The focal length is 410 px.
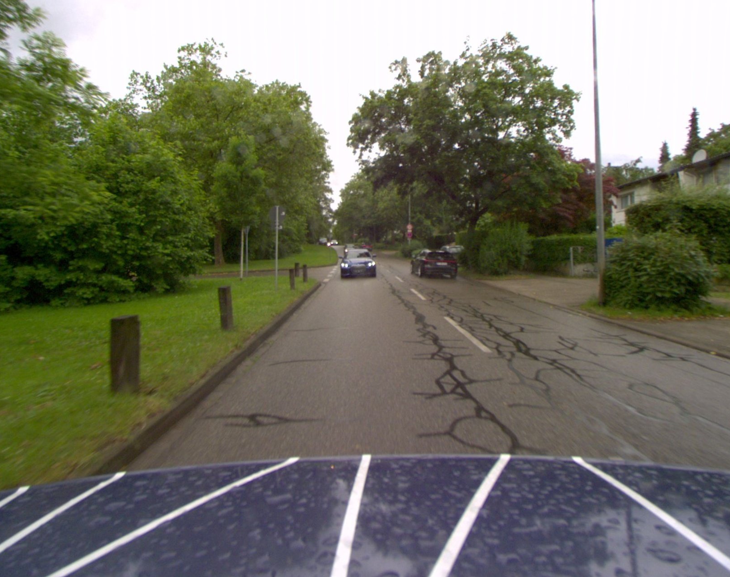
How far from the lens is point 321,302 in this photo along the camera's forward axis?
42.2ft

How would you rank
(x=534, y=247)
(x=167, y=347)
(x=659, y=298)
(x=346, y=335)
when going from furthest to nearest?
(x=534, y=247), (x=659, y=298), (x=346, y=335), (x=167, y=347)

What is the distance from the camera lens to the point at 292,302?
38.0ft

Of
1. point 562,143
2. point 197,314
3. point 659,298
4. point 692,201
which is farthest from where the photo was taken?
point 562,143

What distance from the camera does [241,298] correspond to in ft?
43.3

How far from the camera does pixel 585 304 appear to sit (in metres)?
12.1

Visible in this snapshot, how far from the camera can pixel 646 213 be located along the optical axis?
13.6 metres

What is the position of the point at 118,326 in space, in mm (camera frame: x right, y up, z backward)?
(-5142, -767, -8715)

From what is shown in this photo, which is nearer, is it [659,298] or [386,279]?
[659,298]

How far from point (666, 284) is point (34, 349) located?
12093 mm

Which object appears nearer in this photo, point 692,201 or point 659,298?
point 659,298

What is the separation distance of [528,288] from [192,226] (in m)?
12.8

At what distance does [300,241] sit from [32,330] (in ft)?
144

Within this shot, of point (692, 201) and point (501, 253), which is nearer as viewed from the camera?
point (692, 201)

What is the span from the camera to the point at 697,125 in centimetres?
4215

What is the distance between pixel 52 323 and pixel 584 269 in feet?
64.8

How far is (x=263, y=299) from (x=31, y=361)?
701 centimetres

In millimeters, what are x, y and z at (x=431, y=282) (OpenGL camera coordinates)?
(3018, 339, -18790)

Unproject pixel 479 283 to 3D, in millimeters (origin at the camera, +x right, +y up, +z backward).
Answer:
(5221, 290, -18852)

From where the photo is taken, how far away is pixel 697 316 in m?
9.02

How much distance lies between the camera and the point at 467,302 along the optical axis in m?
12.2

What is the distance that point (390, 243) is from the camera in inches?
3116

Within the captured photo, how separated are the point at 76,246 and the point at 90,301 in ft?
8.12
